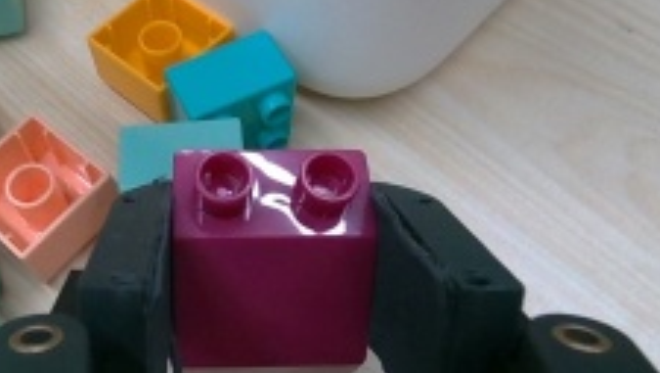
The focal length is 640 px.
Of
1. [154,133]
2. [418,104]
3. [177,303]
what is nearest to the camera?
[177,303]

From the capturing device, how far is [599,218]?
0.198 metres

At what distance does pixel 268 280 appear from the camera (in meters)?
0.094

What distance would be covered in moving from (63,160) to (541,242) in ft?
0.447

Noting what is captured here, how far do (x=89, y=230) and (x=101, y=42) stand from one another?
0.059m

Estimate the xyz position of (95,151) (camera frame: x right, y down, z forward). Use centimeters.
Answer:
(-7.3, -1.1, 18.8)

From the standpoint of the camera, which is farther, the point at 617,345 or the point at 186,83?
the point at 186,83

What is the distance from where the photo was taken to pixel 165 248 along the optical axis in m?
0.082

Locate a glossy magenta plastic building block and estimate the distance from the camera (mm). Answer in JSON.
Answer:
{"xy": [271, 259], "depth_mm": 93}

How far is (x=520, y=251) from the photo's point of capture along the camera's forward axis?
0.624 feet

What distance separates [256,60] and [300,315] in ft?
0.311

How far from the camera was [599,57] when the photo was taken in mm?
229

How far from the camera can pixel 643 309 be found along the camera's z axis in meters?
0.186

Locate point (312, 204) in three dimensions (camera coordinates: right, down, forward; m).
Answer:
(-0.003, 0.003, 0.093)

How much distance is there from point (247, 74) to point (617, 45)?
133 millimetres

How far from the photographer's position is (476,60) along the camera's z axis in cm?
22.2

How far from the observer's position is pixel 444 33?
182 mm

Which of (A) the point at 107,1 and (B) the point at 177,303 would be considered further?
(A) the point at 107,1
